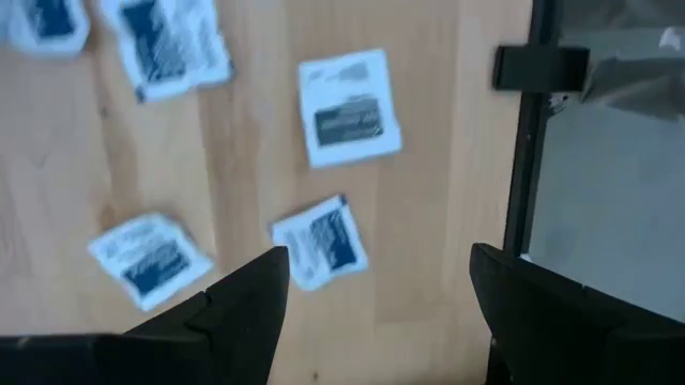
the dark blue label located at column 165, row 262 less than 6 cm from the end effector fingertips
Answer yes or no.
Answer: No.
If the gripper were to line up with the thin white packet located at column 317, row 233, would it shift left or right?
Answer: Left.
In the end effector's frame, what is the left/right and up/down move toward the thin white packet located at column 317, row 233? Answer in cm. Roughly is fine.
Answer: 3 cm left; 3 cm down.
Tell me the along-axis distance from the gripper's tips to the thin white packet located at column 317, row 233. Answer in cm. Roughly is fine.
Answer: Around 9 cm.
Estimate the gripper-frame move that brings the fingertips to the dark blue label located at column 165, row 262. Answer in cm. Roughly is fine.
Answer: 11 cm left; 4 cm down; 7 cm forward.
